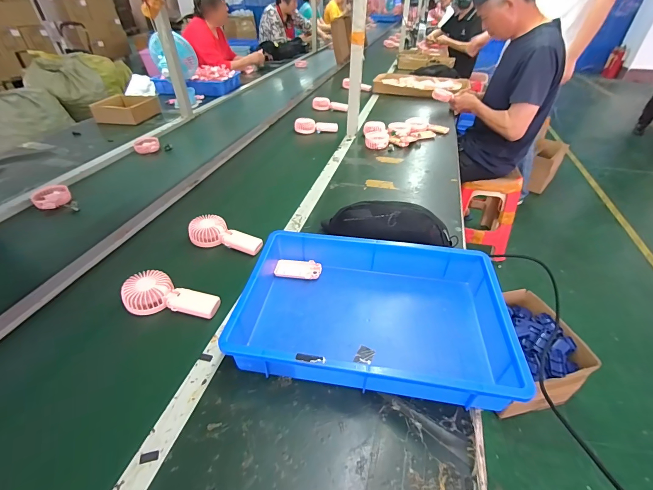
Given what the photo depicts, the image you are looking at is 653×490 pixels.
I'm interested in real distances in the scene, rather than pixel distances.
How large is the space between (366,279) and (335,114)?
1.09 m

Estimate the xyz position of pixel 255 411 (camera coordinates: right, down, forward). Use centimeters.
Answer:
(-10.2, 24.1, 45.8)

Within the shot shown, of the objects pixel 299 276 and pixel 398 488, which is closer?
pixel 398 488

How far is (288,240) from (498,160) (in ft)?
3.90

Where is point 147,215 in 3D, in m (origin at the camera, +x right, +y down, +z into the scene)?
(-0.460, -0.076, 0.811)

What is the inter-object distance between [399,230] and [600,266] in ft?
5.16

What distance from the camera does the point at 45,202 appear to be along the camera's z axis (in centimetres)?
85.6

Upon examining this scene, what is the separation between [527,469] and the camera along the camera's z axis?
1.01 meters

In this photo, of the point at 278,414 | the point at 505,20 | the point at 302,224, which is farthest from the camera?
the point at 505,20

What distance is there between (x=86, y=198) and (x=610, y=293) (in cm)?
219.7

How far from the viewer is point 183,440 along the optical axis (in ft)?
1.39

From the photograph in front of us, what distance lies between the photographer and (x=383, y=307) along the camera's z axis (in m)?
0.61

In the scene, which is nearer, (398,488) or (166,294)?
(398,488)

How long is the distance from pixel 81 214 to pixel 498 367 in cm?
104.9

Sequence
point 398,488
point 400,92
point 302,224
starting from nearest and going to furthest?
point 398,488, point 302,224, point 400,92

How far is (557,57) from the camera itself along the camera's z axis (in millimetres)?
1141

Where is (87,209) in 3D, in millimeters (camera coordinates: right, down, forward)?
(-669, -99, 887)

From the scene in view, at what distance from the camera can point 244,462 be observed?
408 millimetres

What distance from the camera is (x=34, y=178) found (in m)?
0.98

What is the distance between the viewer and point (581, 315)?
144.1 cm

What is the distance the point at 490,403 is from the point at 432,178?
0.71m

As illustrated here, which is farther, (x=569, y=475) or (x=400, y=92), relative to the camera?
(x=400, y=92)

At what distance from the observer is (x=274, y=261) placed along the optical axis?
0.67 m
